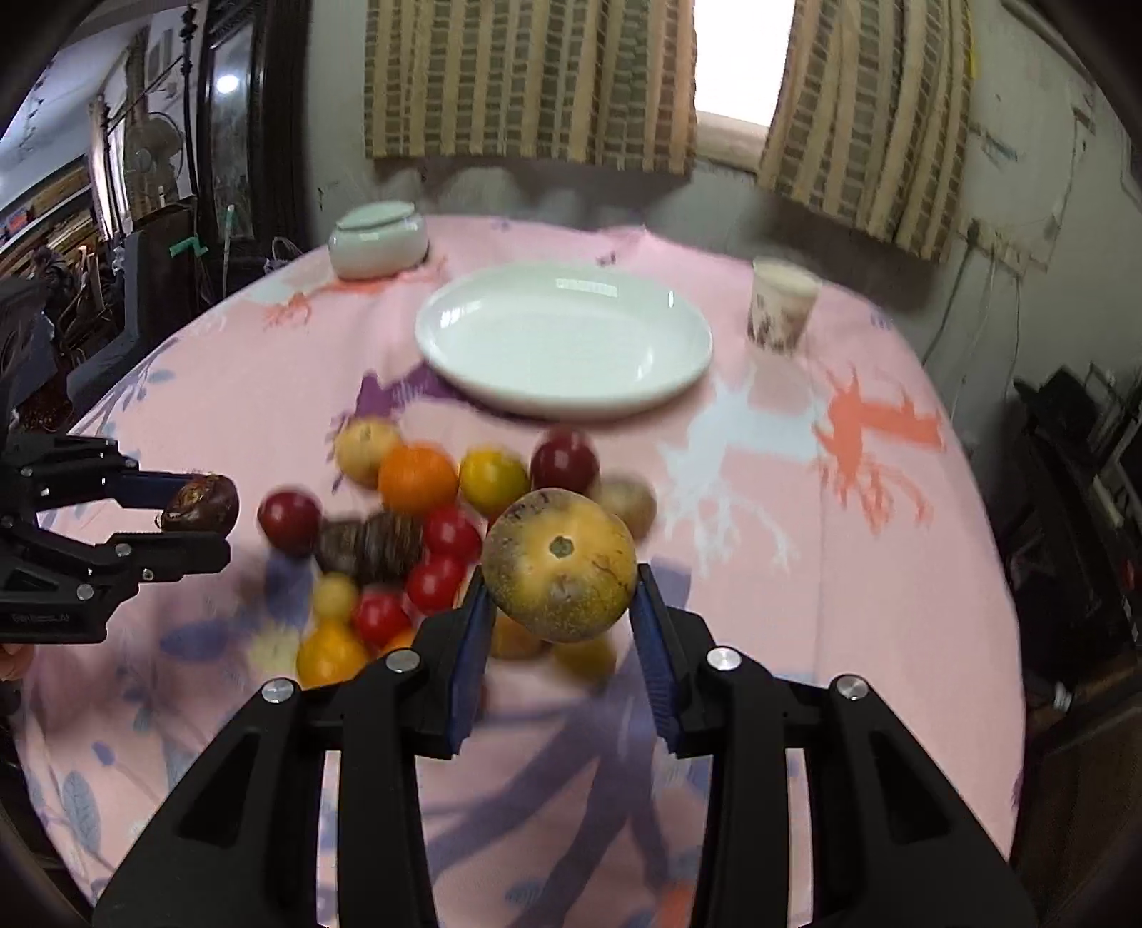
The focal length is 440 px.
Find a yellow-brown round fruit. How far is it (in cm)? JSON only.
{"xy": [560, 564], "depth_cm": 10.1}
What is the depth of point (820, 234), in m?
0.80
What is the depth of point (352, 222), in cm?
44.8
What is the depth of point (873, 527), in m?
0.24
